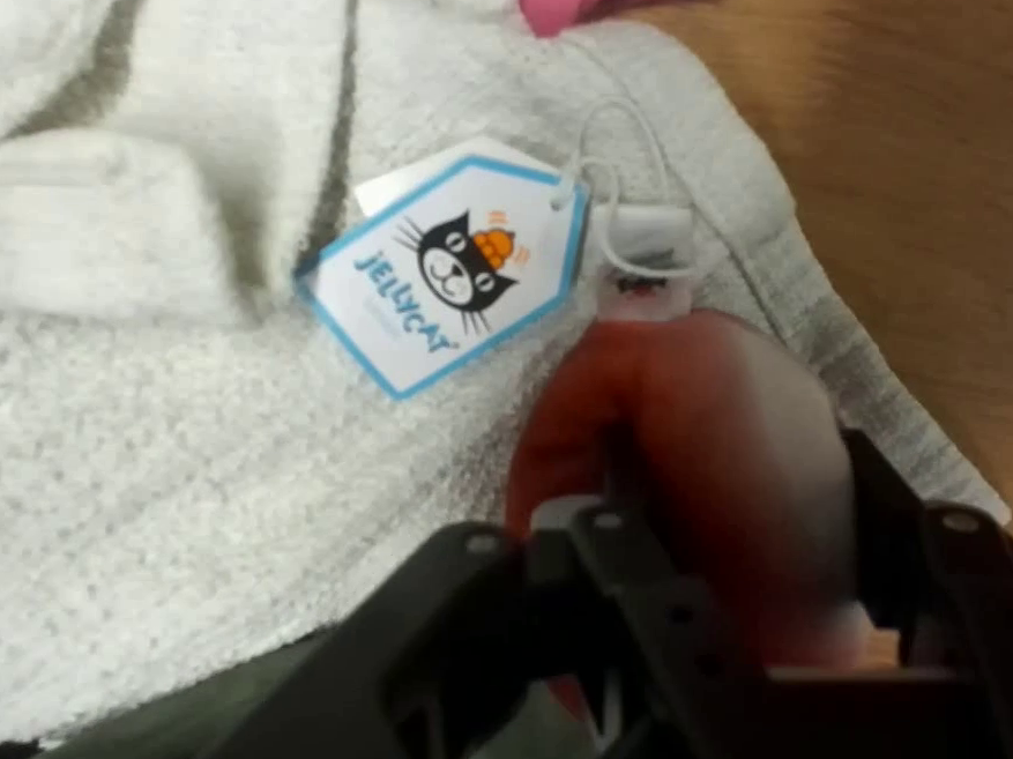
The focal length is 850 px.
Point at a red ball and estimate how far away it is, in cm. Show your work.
Location: (709, 429)
Opposite edges: (546, 384), (855, 546)
Apparent span = √((855 − 546)² + (546 − 384)²) = 349 px
True span ≈ 6.0 cm
Depth = focal length × true span / apparent span = 850 × 6.0 / 349 = 14.6 cm
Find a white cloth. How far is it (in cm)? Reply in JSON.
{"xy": [186, 464], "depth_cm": 15.6}
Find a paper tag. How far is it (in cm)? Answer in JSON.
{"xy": [445, 282], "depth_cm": 15.6}
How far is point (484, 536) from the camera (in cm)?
11.9
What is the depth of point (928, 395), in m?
0.203
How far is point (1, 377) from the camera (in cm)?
14.8
